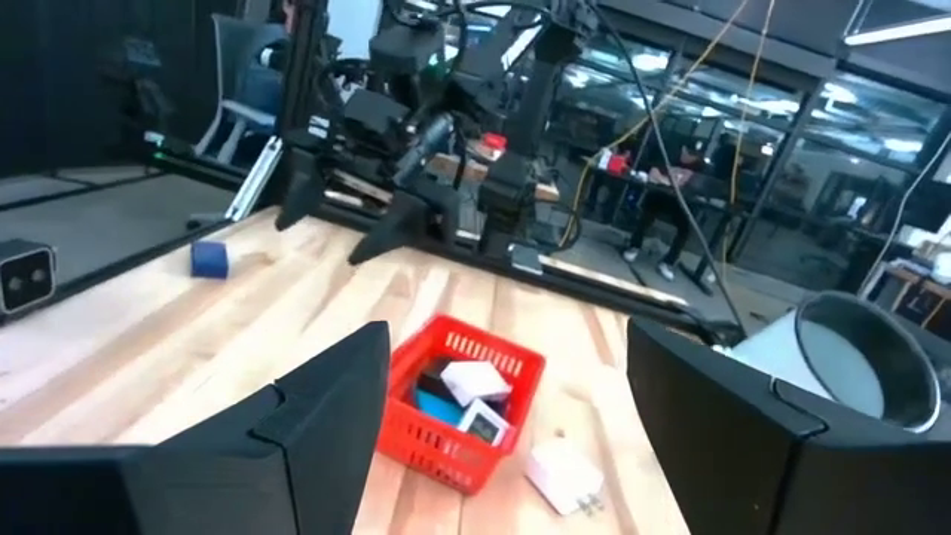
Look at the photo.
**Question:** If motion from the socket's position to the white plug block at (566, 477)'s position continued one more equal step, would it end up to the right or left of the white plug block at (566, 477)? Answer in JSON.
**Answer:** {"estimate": "right"}

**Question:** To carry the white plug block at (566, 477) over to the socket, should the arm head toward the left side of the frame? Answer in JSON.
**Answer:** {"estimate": "yes"}

